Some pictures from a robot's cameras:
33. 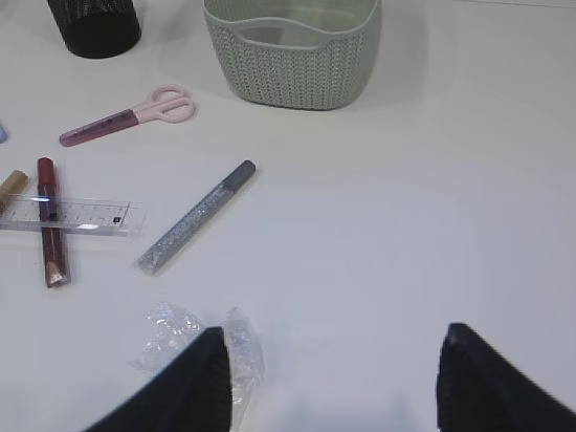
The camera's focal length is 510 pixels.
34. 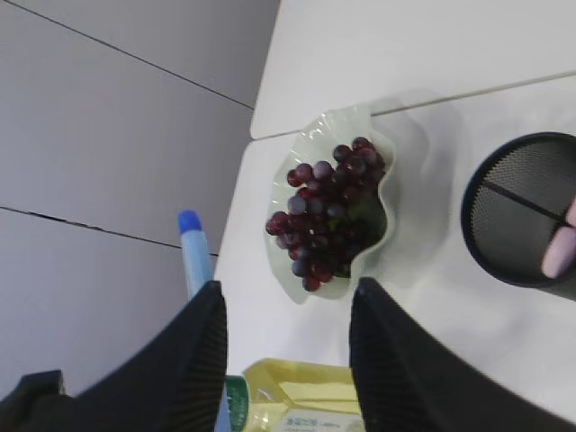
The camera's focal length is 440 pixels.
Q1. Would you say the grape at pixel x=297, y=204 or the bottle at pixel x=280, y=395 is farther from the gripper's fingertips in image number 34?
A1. the grape

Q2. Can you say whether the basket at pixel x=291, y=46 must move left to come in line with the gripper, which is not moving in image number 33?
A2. no

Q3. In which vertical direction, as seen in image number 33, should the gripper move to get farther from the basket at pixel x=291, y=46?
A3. down

